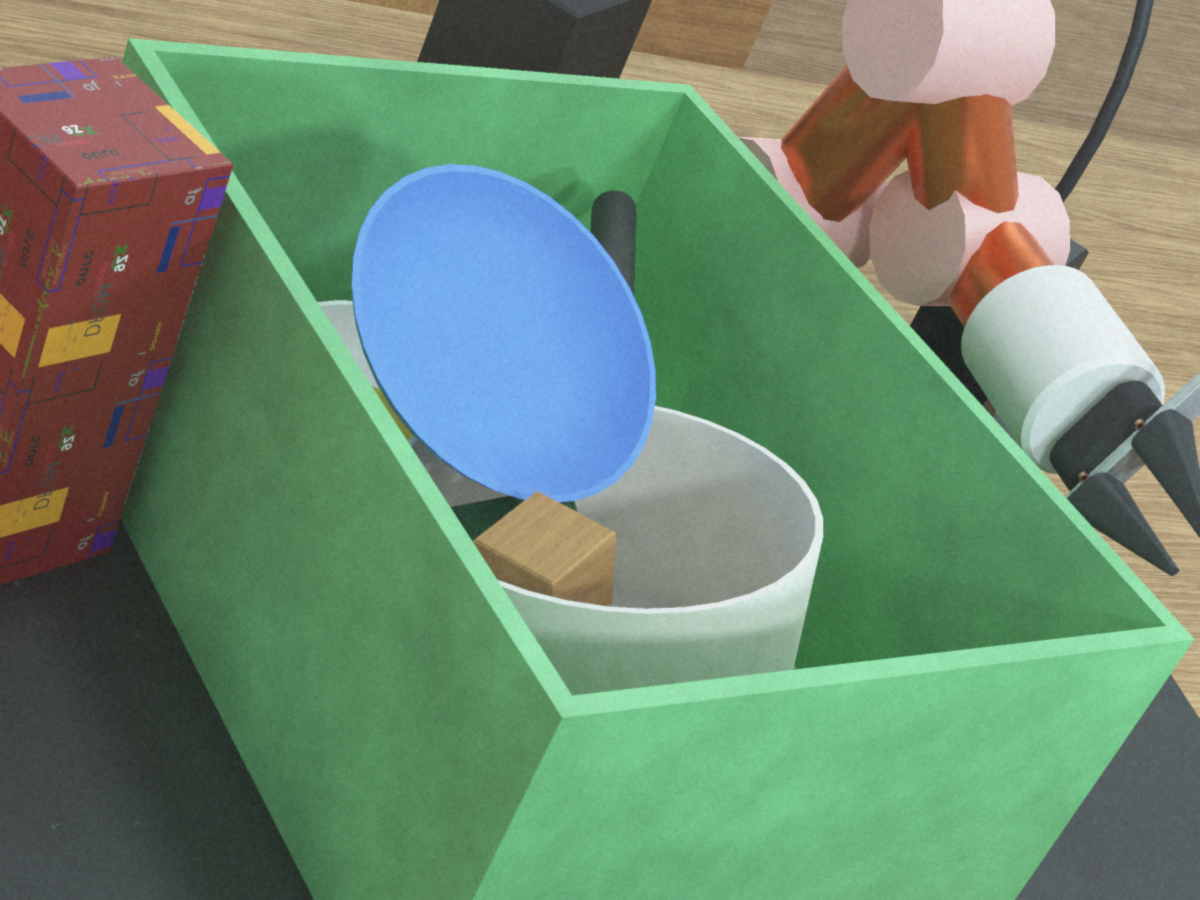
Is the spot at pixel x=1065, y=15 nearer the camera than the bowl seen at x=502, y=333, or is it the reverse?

the bowl seen at x=502, y=333

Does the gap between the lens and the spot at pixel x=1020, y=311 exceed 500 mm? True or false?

True

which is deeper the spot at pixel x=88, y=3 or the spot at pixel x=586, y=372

The spot at pixel x=88, y=3 is more distant.

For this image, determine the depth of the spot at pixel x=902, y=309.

It's 1392 mm away.

